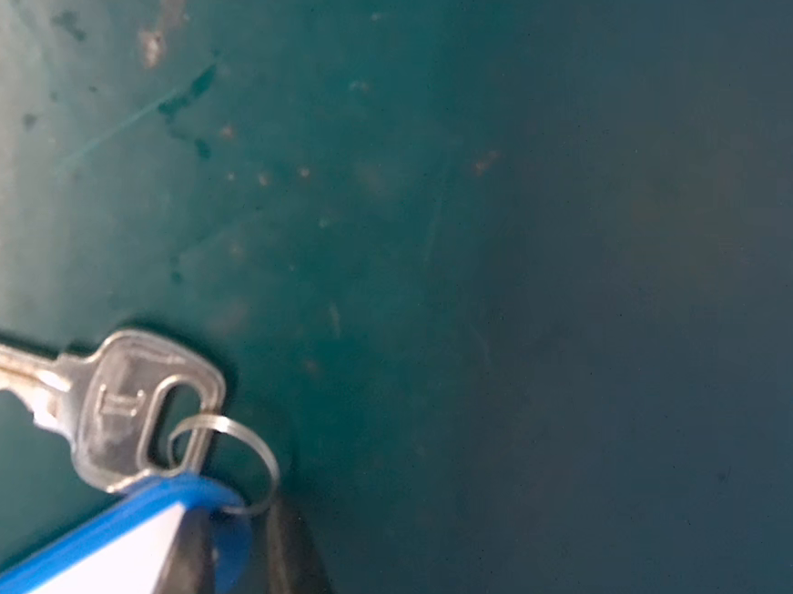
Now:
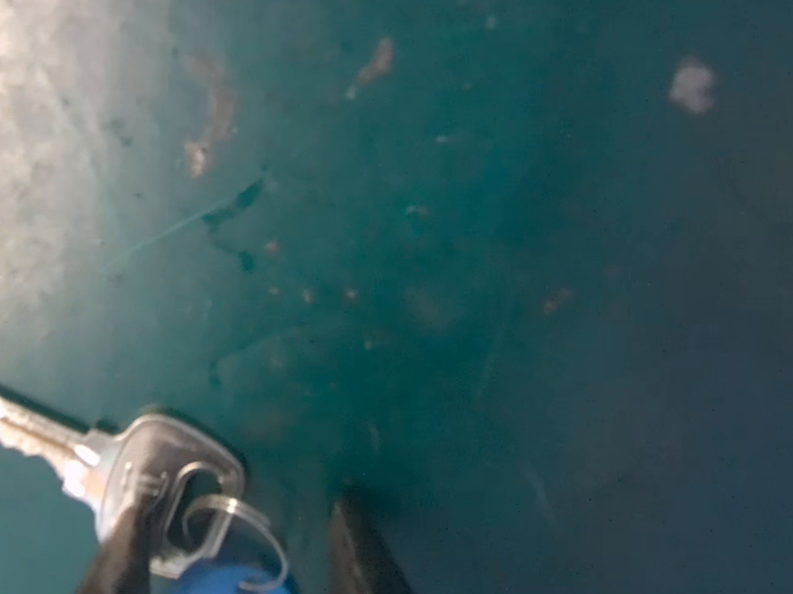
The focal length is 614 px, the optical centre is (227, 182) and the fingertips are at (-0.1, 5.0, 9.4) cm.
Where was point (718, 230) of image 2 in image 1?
[610, 85]
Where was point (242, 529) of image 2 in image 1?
[228, 445]
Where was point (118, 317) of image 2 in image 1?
[74, 219]
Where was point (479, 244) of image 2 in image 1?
[415, 114]
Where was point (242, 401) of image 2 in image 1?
[205, 295]
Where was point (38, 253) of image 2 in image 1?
out of view
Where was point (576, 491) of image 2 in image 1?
[515, 348]
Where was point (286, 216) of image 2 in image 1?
[239, 100]
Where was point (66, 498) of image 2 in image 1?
[36, 430]
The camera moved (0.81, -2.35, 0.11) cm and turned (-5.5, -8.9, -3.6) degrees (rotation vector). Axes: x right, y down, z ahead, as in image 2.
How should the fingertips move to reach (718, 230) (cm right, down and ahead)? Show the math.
Same point in image 1: (610, 85)
Lens distortion: small
Corrected for the turn = (610, 85) rotated by (5.5, 8.9, 3.6) degrees = (776, 39)
Parallax in y = 39 - 230 = -191 px
Pixels from centre = 39 - 182 = -143 px
Depth = (focal length × move down - pixels from centre × move ahead) / parallax = (614 × (-2.35) - (-143) × 0.11) / (-191) = (-1442.9 - (-15.73)) / (-191) = -1427.17 / (-191) = 7.5 cm
Right of the camera = (x - centre x) × depth / focal length = (718 - 227) × 7.5 / 614 = 6.0 cm
Down from the camera = (y - centre y) × depth / focal length = (230 - 182) × 7.5 / 614 = 0.6 cm
From the fingertips = (right, down, depth) - fingertips = (6.0, 0.6, 7.5) - (-0.1, 5.0, 9.4) = (6.1, -4.4, -1.9) cm
Between the fingers? no
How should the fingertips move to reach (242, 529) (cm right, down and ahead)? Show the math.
Same point in image 1: (228, 445)
Lens distortion: small
Corrected for the turn = (228, 445) rotated by (5.5, 8.9, 3.6) degrees = (308, 383)
Parallax in y = 383 - 529 = -146 px
Pixels from centre = 383 - 182 = 201 px
Depth = (focal length × move down - pixels from centre × move ahead) / parallax = (614 × (-2.35) - 201 × 0.11) / (-146) = (-1442.9 - 22.11) / (-146) = -1465.01 / (-146) = 10.0 cm
Right of the camera ≈ 0.2 cm
Down from the camera ≈ 5.3 cm
From the fingertips = (right, down, depth) - fingertips = (0.2, 5.3, 10.0) - (-0.1, 5.0, 9.4) = (0.3, 0.3, 0.6) cm
Between the fingers? yes
